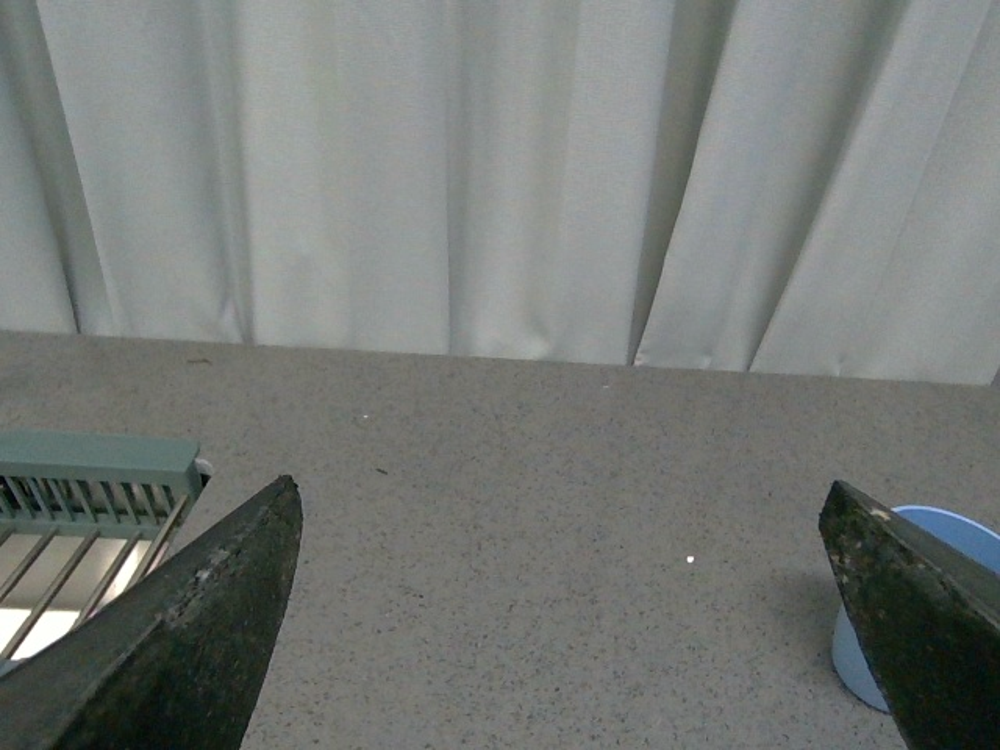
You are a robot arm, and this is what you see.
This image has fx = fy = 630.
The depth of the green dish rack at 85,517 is 48.5 cm.
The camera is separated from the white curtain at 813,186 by 57.6 cm.
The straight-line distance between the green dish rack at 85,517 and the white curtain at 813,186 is 68.7 cm.
